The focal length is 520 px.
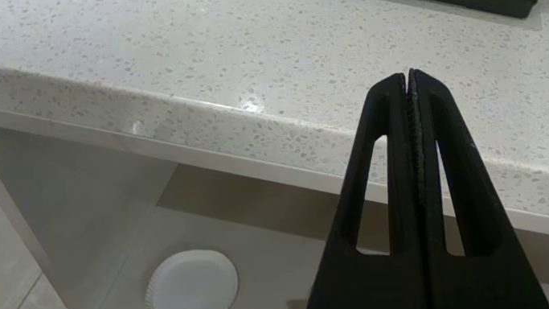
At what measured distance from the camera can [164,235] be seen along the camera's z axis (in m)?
0.73

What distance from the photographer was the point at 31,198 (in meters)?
0.50

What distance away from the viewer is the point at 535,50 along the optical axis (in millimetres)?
341

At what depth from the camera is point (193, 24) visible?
1.169ft

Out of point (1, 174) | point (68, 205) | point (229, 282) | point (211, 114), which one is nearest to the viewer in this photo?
point (211, 114)

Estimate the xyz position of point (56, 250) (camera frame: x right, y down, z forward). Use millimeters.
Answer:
(-210, 93, 561)

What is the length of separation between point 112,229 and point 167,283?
0.10m

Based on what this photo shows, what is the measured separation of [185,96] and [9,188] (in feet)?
0.76

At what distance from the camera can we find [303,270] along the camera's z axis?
69.7cm

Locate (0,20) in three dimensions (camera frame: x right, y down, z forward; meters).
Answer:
(-0.173, -0.087, 0.359)

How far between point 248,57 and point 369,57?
79mm

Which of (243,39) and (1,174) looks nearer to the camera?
(243,39)

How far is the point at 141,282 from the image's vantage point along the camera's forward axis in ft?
2.29

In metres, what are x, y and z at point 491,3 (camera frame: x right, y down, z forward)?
(0.165, -0.115, 0.364)

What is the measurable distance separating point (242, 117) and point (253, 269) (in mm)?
433

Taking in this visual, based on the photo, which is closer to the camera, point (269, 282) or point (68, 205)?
point (68, 205)

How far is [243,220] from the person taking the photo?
746 millimetres

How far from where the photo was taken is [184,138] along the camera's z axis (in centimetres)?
32.5

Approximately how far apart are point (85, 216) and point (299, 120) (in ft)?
1.24

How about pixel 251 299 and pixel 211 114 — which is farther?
pixel 251 299

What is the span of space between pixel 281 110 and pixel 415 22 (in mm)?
135

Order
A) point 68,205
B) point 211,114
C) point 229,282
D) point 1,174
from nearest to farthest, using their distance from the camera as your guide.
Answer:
point 211,114, point 1,174, point 68,205, point 229,282

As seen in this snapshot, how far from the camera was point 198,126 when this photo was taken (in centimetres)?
31.3
